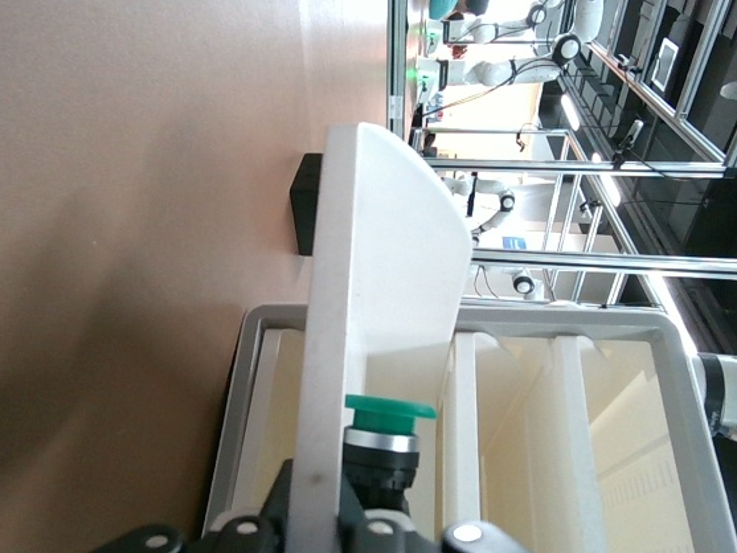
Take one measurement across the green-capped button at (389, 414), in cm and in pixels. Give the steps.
Real size ~ 1.2 cm
Edge pixels: (387, 432), (392, 399)
Size in pixels = sqrt((392 - 387)**2 + (432 - 399)**2) = 33 px
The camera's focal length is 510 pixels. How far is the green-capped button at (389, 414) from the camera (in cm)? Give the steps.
Depth = focal length * real size / size in pixels = 510 * 1.2 / 33 = 18.5 cm
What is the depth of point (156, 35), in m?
0.227
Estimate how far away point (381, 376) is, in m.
0.355
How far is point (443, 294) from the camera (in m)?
0.293
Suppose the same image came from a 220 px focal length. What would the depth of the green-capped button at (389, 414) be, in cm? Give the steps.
Depth = focal length * real size / size in pixels = 220 * 1.2 / 33 = 8.0 cm
